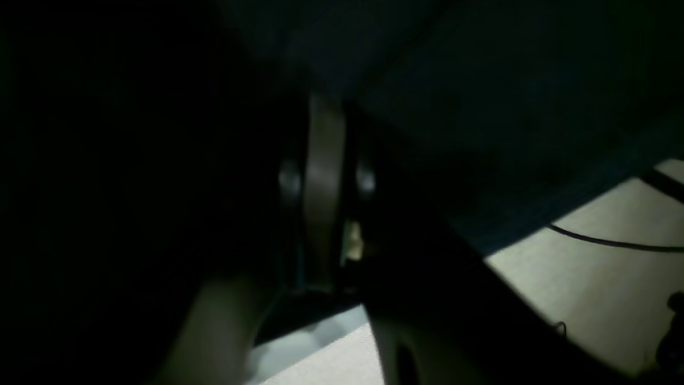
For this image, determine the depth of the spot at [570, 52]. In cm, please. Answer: 14.6 cm.
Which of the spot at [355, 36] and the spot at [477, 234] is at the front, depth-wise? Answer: The spot at [355, 36].
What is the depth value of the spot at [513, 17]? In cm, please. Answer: 13.4 cm.
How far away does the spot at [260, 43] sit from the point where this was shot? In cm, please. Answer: 11.6 cm.
